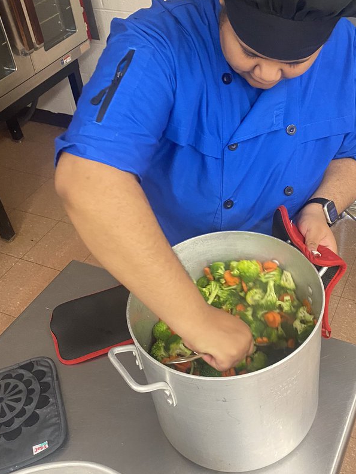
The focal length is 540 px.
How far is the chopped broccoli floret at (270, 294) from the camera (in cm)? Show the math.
Opposite edges: (273, 282), (267, 311)
Physical size ≈ 4.3 cm
Size in the image = √((273 - 267)² + (311 - 282)²) = 30 px
Depth = focal length · physical size / size in the image = 540 · 4.3 / 30 = 77.4 cm
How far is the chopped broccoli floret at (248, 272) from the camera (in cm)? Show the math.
Opposite edges: (231, 271), (261, 271)
Physical size ≈ 4.5 cm
Size in the image = 261 - 231 = 30 px
Depth = focal length · physical size / size in the image = 540 · 4.5 / 30 = 81.0 cm
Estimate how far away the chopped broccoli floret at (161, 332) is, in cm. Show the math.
Opposite edges: (154, 325), (168, 339)
Physical size ≈ 2.8 cm
Size in the image = √((168 - 154)² + (339 - 325)²) = 20 px
Depth = focal length · physical size / size in the image = 540 · 2.8 / 20 = 75.6 cm
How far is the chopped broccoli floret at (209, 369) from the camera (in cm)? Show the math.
Opposite edges: (193, 369), (222, 372)
Physical size ≈ 3.9 cm
Size in the image = √((222 - 193)² + (372 - 369)²) = 29 px
Depth = focal length · physical size / size in the image = 540 · 3.9 / 29 = 72.6 cm
